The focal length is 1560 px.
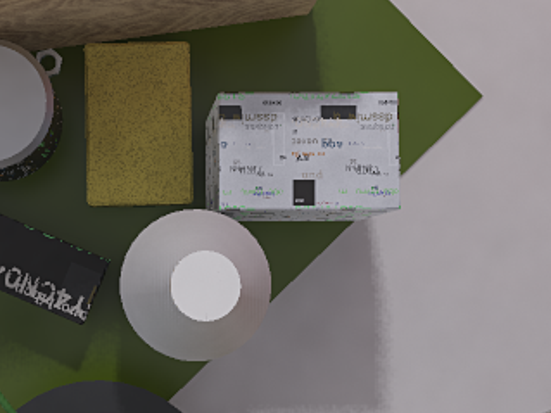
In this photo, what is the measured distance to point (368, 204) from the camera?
81.8 centimetres

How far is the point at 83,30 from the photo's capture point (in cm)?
91.6

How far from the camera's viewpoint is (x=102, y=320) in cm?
96.2

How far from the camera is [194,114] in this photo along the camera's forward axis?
97.3 centimetres

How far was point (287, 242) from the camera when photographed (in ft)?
3.20

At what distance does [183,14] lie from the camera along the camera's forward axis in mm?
914
